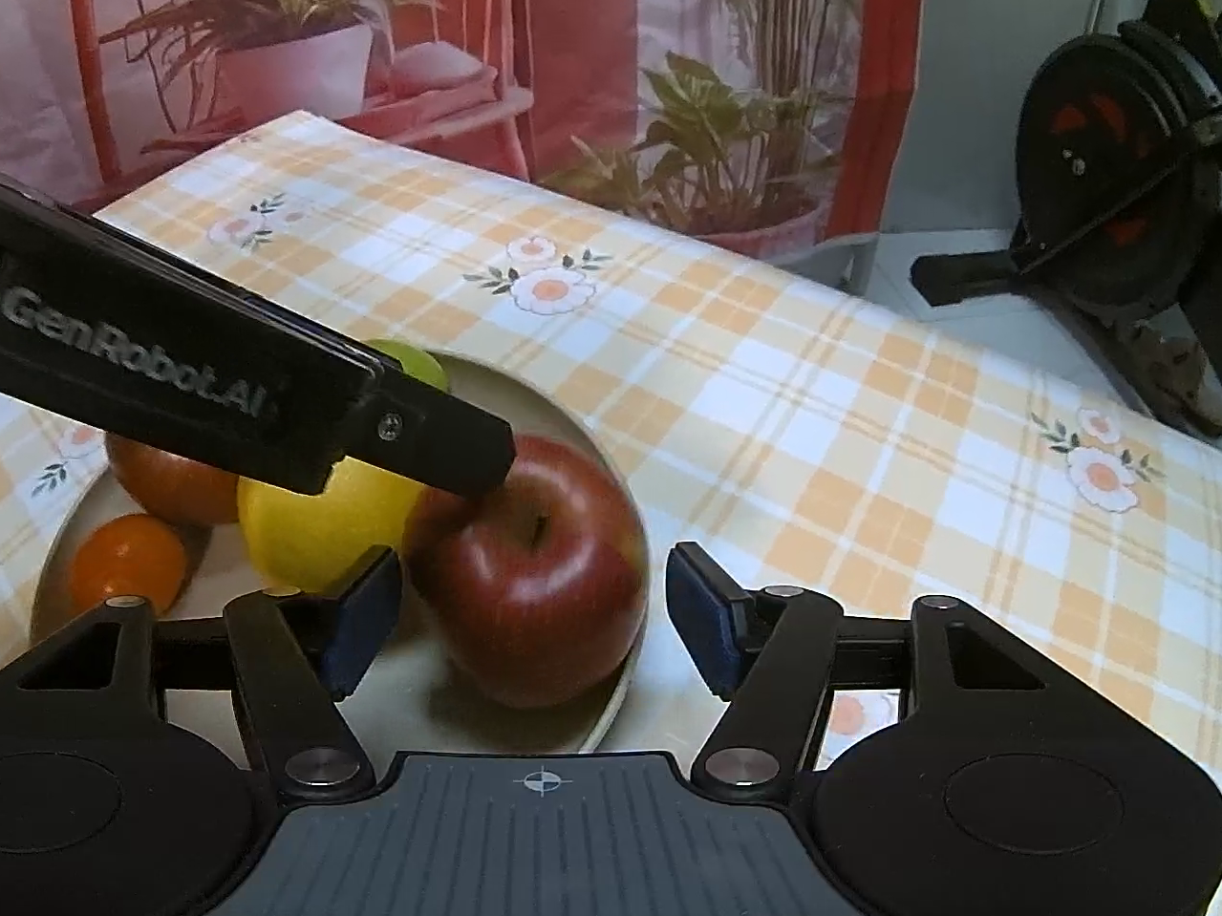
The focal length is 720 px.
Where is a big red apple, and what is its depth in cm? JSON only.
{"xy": [531, 579], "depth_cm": 15.4}
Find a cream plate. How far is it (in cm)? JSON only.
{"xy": [415, 703], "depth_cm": 18.5}
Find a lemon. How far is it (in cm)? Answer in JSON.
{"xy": [304, 540], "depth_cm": 17.8}
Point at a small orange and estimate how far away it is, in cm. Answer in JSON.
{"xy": [134, 552], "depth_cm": 19.3}
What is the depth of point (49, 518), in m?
0.245
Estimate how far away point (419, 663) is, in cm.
19.4
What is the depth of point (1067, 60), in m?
0.838
